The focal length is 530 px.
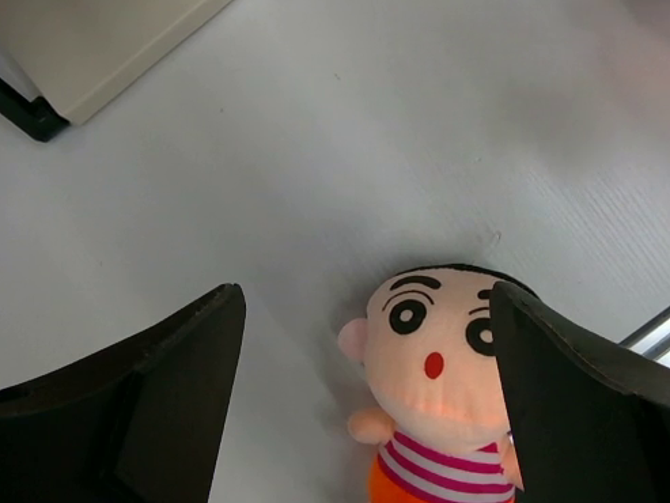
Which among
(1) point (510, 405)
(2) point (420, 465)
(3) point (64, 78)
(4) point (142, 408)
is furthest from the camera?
(3) point (64, 78)

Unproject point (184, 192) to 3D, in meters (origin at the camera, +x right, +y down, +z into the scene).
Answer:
(-0.106, -0.042, 0.376)

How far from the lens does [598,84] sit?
365 millimetres

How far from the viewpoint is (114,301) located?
14.97 inches

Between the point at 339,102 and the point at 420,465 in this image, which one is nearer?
the point at 420,465

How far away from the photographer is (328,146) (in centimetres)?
37.2

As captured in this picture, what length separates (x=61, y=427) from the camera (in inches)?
2.56

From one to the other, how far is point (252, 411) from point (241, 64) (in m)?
0.244

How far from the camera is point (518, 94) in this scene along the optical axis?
14.43 inches

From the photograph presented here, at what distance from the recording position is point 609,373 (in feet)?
0.268

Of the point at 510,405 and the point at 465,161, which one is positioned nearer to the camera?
the point at 510,405

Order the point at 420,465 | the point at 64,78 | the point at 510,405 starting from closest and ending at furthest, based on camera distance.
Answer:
the point at 510,405 < the point at 420,465 < the point at 64,78

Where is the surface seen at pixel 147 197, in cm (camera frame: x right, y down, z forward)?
(-13.1, -3.8, 37.7)

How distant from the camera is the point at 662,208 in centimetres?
36.6

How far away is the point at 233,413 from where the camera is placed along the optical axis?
38.0 centimetres

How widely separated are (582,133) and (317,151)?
7.46 inches

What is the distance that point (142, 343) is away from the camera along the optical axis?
102mm

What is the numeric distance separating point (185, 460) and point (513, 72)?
0.347 m

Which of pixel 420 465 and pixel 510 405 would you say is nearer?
pixel 510 405

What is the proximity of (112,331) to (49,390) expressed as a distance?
0.326m

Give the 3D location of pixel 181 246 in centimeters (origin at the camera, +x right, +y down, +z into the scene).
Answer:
(-10.7, -0.4, 37.8)

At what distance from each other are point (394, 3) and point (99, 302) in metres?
0.296

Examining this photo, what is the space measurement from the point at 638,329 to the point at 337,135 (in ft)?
0.837
